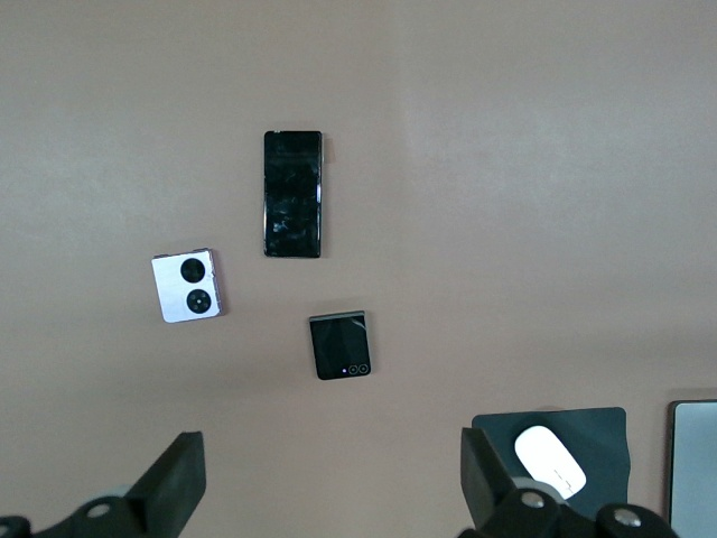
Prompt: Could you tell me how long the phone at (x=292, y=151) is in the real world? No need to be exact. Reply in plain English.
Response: 0.16m, roughly.

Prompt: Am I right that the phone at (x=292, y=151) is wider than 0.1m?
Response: No.

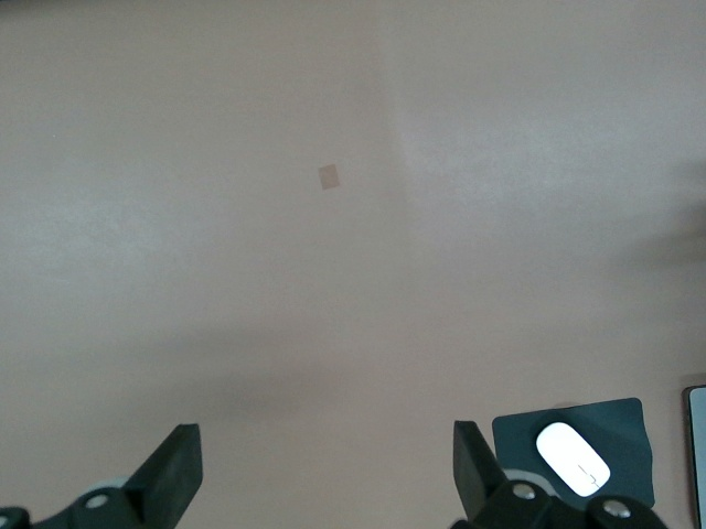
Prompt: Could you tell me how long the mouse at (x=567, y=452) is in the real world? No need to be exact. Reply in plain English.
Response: 0.11m, roughly.

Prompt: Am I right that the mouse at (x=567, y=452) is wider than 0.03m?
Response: Yes.

